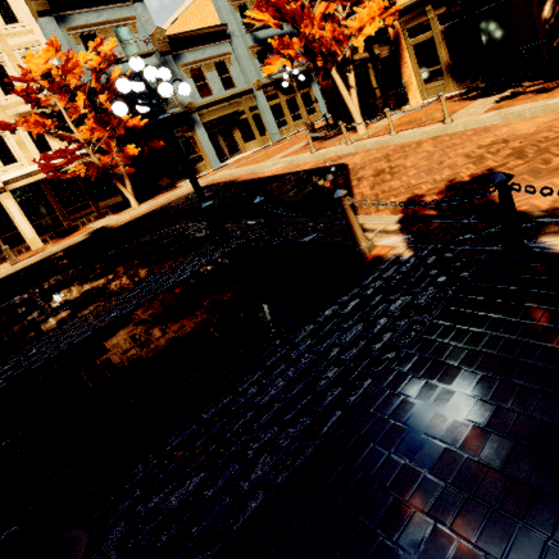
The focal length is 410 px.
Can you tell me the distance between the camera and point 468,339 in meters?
3.02

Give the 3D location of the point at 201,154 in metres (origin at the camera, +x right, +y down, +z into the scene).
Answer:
(-4.76, -7.94, 25.84)

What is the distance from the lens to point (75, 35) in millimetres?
21268

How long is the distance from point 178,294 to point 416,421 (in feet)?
15.9

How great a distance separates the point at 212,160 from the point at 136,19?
28.5 feet

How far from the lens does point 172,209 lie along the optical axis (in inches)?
678

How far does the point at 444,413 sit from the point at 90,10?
26.5m

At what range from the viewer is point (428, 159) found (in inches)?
333

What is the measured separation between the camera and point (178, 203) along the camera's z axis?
1836 cm

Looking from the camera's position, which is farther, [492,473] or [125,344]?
[125,344]

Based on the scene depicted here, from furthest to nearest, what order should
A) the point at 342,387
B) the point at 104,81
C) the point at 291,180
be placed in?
the point at 104,81, the point at 291,180, the point at 342,387

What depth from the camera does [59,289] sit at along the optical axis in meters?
10.8

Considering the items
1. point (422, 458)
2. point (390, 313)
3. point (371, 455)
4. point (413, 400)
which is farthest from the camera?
point (390, 313)

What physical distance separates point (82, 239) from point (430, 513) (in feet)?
66.4

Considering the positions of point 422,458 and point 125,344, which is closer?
point 422,458

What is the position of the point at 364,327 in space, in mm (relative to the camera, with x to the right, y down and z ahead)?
(785, 421, 3708)

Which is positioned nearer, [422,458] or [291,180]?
[422,458]

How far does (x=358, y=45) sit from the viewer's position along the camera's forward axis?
13041 millimetres

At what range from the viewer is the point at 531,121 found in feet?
26.0

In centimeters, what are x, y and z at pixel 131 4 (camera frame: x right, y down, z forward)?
(-819, -1538, 2239)

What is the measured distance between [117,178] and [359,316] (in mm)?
20756

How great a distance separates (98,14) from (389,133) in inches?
732

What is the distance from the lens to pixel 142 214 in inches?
769
